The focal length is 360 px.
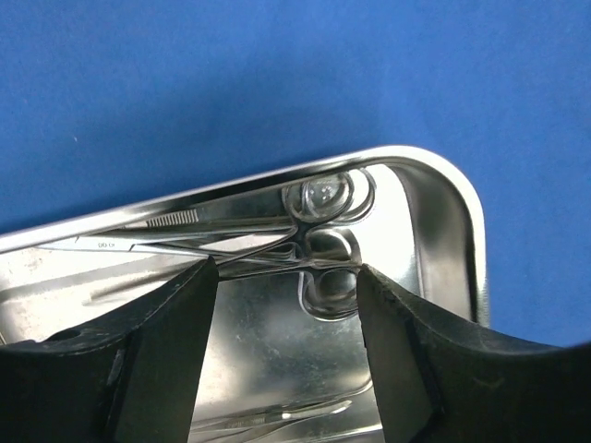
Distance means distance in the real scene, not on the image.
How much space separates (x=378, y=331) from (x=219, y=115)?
9.6cm

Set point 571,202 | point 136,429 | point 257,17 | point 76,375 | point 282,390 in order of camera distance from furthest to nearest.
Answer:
point 282,390 > point 571,202 > point 257,17 > point 136,429 > point 76,375

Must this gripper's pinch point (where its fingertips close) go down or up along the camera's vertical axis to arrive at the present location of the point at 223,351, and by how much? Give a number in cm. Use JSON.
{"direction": "down", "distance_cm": 4.1}

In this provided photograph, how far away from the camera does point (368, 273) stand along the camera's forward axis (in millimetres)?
128

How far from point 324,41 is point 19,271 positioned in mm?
160

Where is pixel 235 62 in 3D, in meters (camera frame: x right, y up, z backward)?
(-0.020, 0.060, -0.133)

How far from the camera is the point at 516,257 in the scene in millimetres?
157

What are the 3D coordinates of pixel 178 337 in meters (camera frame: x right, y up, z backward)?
(-0.031, -0.032, -0.102)

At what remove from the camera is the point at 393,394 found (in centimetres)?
9.6

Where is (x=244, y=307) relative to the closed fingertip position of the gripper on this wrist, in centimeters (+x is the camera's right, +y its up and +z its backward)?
(-1.8, -1.9, -1.4)

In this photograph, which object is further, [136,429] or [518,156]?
[518,156]

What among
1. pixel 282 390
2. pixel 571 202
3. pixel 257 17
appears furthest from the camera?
pixel 282 390

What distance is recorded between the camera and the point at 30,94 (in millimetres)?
136

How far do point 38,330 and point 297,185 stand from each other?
5.44 inches

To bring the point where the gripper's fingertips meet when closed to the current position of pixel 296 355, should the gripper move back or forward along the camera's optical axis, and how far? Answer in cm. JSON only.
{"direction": "forward", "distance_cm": 2.2}

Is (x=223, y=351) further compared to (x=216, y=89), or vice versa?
(x=223, y=351)

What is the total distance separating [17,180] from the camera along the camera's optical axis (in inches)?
5.73

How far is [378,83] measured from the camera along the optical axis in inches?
5.33

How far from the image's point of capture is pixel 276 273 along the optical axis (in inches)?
6.24

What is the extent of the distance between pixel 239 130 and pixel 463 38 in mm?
89

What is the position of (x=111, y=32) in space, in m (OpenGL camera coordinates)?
(-0.064, 0.069, -0.129)

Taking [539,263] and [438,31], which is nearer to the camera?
[438,31]

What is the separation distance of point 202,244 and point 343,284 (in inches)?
2.52

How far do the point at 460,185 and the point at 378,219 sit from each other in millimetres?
49

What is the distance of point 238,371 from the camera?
17.4 centimetres

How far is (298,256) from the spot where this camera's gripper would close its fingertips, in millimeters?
10

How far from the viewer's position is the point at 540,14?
12.9 cm
